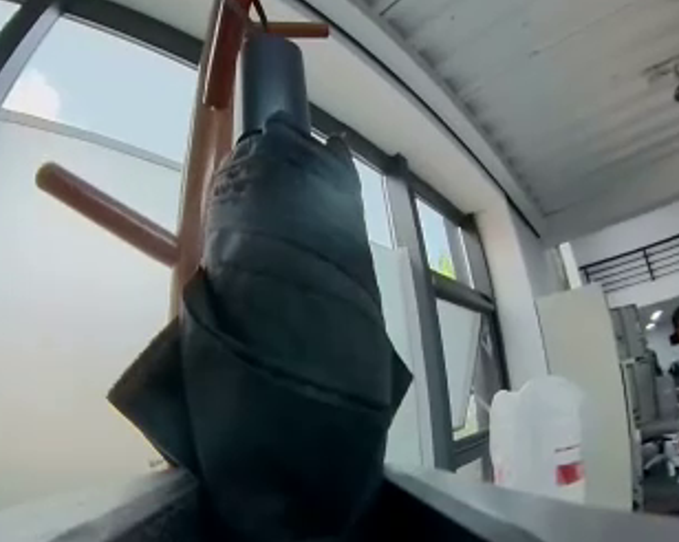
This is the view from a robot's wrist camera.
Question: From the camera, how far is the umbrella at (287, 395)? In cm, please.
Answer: The umbrella at (287, 395) sits about 7.1cm away.

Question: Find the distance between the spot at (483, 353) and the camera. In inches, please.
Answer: The camera is 77.1in from the spot at (483, 353).

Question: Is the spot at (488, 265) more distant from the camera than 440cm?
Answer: No.

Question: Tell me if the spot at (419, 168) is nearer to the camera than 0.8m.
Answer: No.

